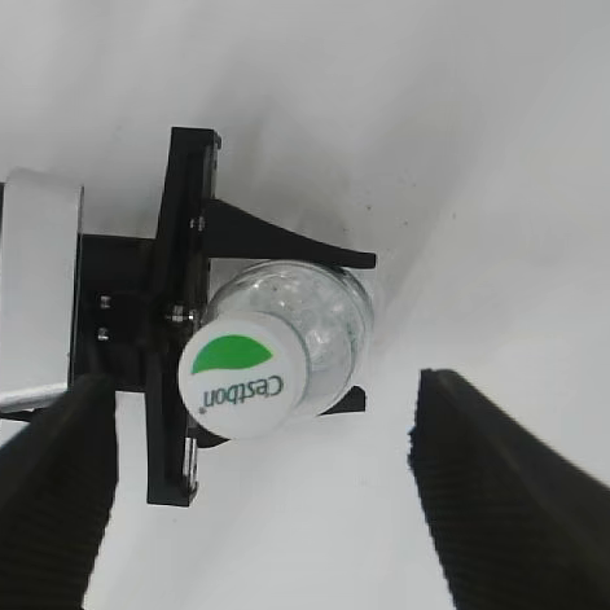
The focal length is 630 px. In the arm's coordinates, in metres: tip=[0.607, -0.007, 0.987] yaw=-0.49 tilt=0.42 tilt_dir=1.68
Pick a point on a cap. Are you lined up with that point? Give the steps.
Cap: pixel (242, 376)
Spot straight below the gripper: (299, 380)
Gap right in the picture ≈ -0.014 m
Gap up in the picture ≈ 0.001 m
Picture right, in the arm's axes = (cos(yaw), sin(yaw)) = (cos(-0.49), sin(-0.49)) = (0.882, -0.471)
Picture up, in the arm's axes = (-sin(yaw), cos(yaw)) = (0.471, 0.882)
Move = gap right · picture right + gap up · picture up = -0.014 · (0.882, -0.471) + 0.001 · (0.471, 0.882) = (-0.012, 0.007) m
New position = tip + move = (0.607, -0.007) + (-0.012, 0.007) = (0.595, 0.000) m
Length of the move = √((-0.012)² + 0.007²) = 0.014 m
Lined up (within 0.02 m)? 0.014 < 0.02, so yes
